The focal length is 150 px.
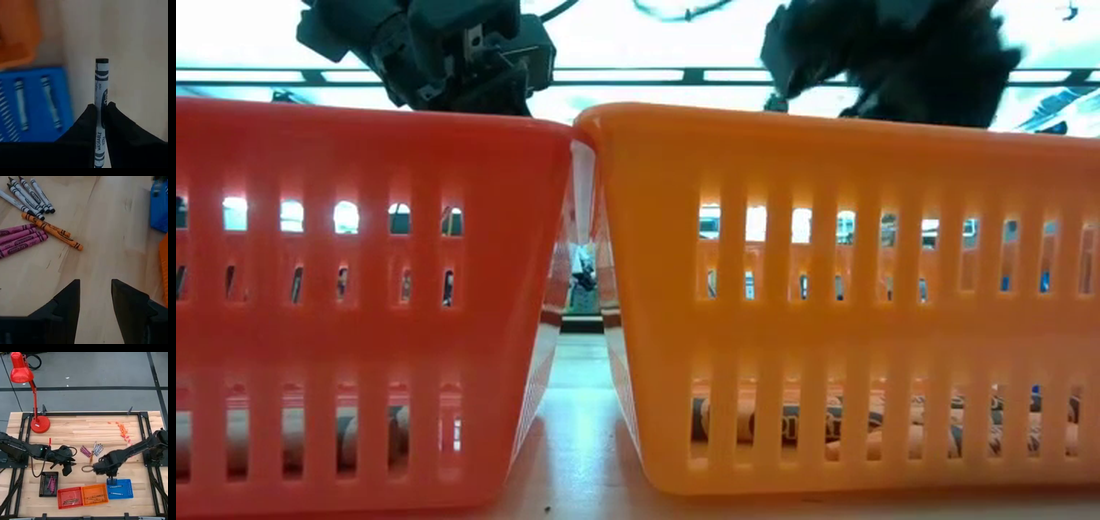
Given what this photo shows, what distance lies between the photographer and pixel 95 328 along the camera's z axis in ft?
0.664

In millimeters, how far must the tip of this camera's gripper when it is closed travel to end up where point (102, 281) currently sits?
128

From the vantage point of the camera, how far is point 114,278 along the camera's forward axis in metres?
0.243

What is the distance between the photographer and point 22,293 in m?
0.196

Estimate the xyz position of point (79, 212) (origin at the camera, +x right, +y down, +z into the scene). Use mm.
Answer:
(-8, -88, 282)

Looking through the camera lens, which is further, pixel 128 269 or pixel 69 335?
pixel 128 269

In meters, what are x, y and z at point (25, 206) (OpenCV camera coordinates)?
(-0.095, -0.086, 0.246)

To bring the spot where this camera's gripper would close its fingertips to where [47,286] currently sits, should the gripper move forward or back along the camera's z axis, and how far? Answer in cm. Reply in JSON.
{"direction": "forward", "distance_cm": 9.9}

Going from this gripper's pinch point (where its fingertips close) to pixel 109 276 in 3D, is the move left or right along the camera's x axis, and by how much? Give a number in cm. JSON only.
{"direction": "right", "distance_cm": 3.0}

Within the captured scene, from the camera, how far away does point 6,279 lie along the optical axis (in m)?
0.198

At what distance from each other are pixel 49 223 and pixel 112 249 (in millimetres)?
117

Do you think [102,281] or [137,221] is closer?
[102,281]

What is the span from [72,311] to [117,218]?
0.266 m

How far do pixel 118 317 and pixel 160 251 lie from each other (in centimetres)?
23.6

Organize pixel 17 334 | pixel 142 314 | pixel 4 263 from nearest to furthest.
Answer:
pixel 17 334, pixel 142 314, pixel 4 263

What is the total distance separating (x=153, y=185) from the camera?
36.2 centimetres

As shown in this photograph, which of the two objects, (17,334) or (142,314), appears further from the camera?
(142,314)

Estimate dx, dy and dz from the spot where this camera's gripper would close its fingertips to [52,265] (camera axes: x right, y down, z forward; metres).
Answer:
(-0.058, -0.012, 0.114)

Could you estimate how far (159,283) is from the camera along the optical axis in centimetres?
26.3

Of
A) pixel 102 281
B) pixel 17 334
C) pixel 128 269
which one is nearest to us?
pixel 17 334

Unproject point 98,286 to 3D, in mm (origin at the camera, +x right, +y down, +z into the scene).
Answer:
(22, 41, 229)

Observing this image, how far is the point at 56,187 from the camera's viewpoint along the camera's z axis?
0.293 meters

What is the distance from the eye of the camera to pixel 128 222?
0.307 meters

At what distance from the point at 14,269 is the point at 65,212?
0.134 m

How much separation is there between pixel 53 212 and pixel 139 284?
0.625 ft

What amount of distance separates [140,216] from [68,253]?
0.612 ft

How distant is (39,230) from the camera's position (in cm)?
23.9
